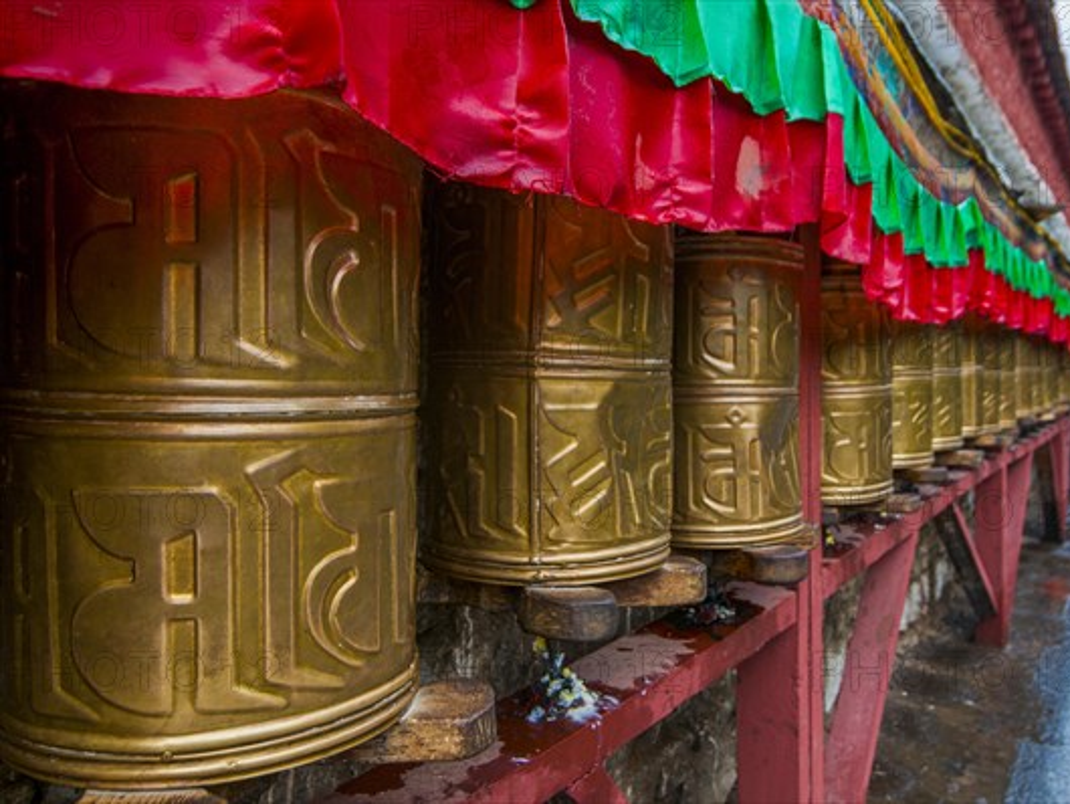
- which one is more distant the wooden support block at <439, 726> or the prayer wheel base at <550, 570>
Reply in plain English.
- The prayer wheel base is farther.
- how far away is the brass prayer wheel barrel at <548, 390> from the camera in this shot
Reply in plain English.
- 5.4 ft from the camera.
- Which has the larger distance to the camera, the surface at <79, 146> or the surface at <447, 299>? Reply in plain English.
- The surface at <447, 299> is more distant.
